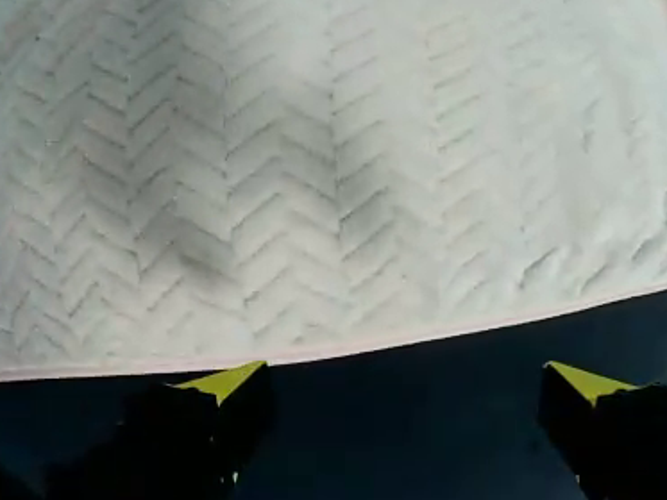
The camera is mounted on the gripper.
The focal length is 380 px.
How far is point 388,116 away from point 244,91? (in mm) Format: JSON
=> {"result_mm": 70}
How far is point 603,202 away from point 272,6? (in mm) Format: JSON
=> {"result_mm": 225}
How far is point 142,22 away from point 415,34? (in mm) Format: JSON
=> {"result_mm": 146}
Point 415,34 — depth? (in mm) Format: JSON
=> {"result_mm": 169}
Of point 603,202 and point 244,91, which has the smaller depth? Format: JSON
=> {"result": "point 244,91"}
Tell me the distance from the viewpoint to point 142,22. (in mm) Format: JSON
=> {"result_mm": 152}
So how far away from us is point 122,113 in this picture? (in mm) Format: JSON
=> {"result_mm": 156}
